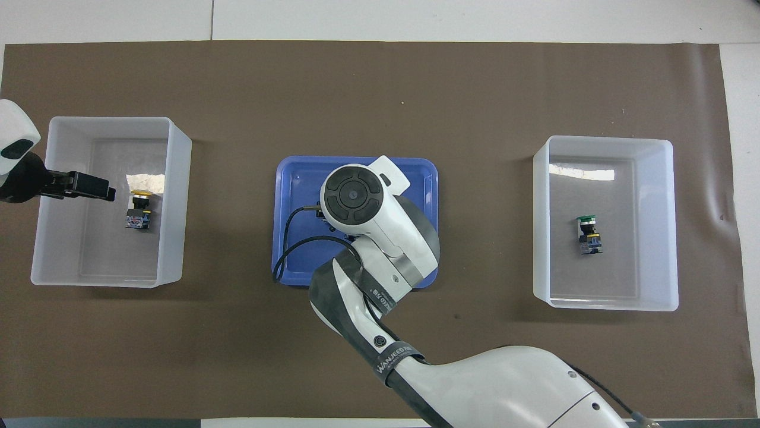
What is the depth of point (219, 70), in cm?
88.7
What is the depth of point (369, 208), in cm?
45.8
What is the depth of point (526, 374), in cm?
36.8
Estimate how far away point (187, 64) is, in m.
0.888
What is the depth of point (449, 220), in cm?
85.2
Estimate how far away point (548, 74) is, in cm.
88.6
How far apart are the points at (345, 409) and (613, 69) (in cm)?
91.3
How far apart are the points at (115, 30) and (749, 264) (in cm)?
145.5
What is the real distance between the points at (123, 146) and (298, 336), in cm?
55.6
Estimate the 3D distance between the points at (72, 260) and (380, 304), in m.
0.719
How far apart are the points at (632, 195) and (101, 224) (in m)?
1.111
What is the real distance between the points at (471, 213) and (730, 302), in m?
0.562
